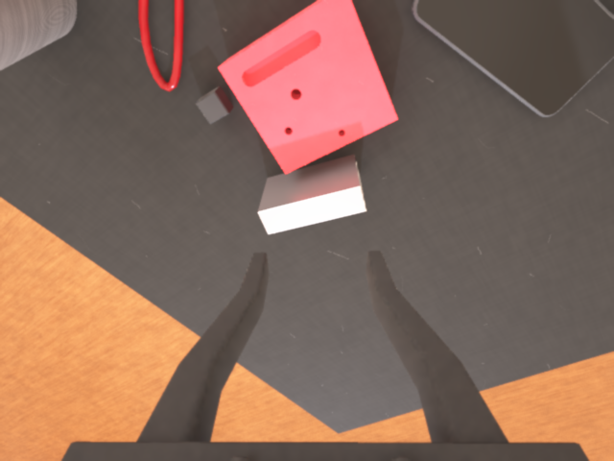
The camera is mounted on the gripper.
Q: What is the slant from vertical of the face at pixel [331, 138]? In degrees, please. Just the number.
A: 90
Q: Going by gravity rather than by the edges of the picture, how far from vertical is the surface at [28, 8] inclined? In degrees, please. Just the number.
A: 8
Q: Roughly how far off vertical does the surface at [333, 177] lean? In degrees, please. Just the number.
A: 0
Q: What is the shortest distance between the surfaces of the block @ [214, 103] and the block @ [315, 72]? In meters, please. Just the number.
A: 0.017
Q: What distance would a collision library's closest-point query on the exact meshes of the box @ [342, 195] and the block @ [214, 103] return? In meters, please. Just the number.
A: 0.068
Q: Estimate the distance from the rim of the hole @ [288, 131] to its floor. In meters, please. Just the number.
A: 0.012
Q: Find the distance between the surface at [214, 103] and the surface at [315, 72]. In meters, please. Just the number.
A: 0.083
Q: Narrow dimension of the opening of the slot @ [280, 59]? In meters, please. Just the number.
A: 0.011
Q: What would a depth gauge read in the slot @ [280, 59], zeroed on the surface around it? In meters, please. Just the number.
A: 0.005
